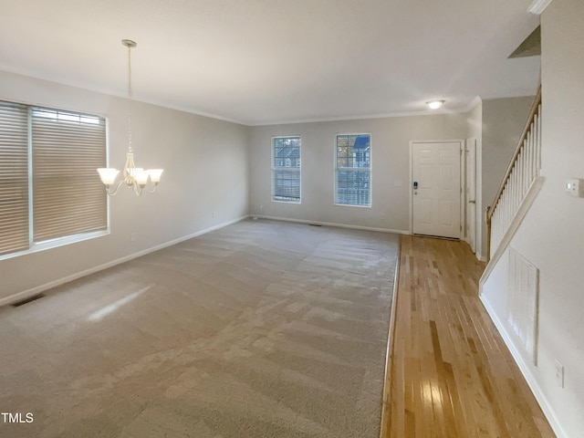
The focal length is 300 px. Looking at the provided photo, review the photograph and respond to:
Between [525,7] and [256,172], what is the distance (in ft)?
21.0

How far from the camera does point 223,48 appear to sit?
9.20 feet

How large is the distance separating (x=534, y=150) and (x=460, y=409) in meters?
1.99

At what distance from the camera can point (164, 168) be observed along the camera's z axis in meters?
5.32

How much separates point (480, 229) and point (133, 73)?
17.7ft

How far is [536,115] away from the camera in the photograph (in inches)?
92.4

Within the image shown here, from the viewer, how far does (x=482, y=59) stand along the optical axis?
3090 mm

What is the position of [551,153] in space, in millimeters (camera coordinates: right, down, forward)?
(1672, -420, 1934)

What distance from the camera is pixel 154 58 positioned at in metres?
3.06

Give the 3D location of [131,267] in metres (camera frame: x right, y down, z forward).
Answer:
(-2.33, 0.71, 4.37)

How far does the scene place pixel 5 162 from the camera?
3.26m

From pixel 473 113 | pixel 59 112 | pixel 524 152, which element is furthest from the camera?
pixel 473 113

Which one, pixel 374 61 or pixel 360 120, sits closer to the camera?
pixel 374 61

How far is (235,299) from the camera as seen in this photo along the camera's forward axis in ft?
11.0

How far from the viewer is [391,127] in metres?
6.32

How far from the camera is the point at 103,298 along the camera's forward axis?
132 inches

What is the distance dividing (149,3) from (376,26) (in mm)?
1653

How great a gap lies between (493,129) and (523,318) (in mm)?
3458

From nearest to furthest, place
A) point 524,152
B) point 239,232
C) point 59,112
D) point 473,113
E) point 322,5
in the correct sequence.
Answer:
1. point 322,5
2. point 524,152
3. point 59,112
4. point 473,113
5. point 239,232

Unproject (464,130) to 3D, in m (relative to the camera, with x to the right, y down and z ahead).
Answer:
(3.30, -1.69, 5.76)

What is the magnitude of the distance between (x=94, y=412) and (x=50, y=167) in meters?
3.17

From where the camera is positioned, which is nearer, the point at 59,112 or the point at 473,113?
the point at 59,112

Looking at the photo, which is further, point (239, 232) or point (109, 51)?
point (239, 232)
